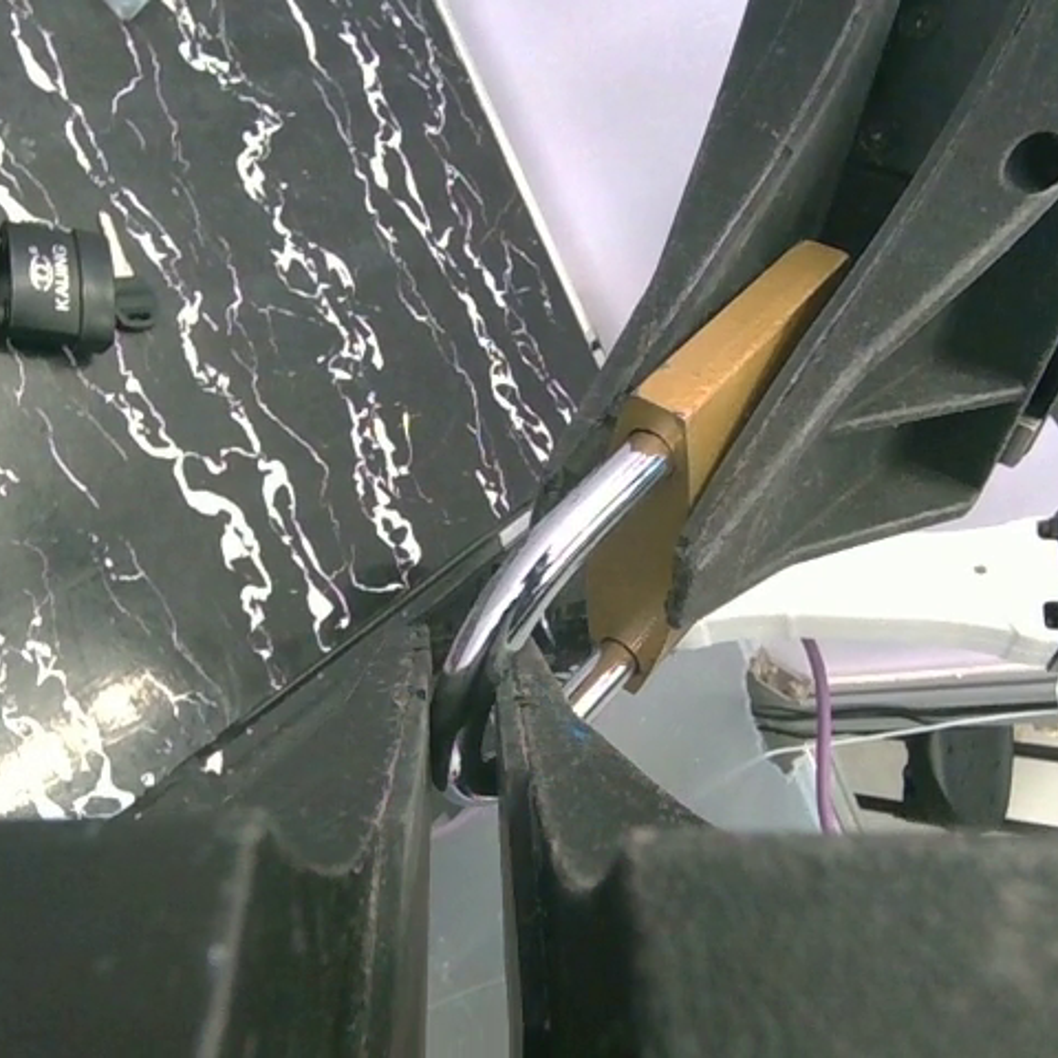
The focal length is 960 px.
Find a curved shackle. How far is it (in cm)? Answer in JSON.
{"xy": [560, 538], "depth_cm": 12.9}
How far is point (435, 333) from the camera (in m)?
0.651
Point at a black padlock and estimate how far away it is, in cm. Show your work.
Position in the image: (62, 303)
Endpoints: (20, 346), (31, 223)
Apparent size = sqrt((31 - 20)^2 + (346 - 223)^2) = 123 px
Physical size ≈ 5.6 cm
Depth = focal length * physical size / apparent size = 960 * 5.6 / 123 = 43.7 cm
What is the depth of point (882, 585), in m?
0.487
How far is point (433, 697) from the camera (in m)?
0.118
